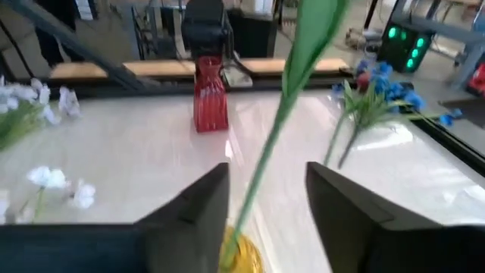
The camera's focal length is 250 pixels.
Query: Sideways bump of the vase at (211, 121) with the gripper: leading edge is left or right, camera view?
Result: Left.
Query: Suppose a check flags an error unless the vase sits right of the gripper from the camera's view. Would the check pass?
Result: No.
